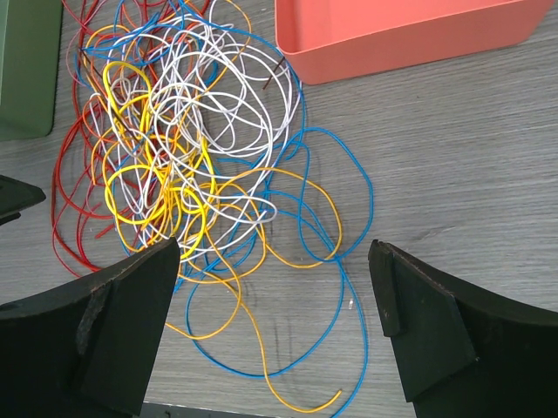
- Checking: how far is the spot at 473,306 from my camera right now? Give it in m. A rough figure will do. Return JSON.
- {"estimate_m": 0.08}
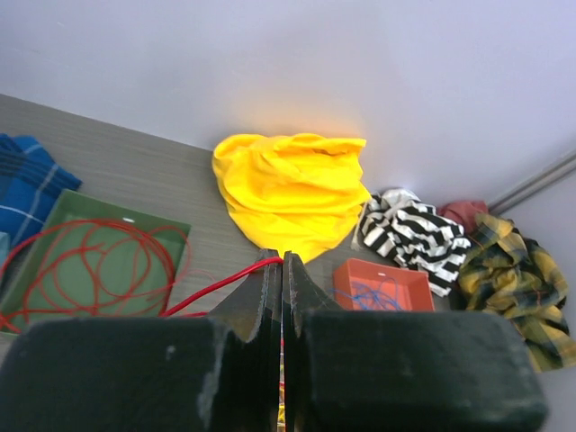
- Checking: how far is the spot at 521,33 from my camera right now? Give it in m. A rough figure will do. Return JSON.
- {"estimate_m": 0.52}
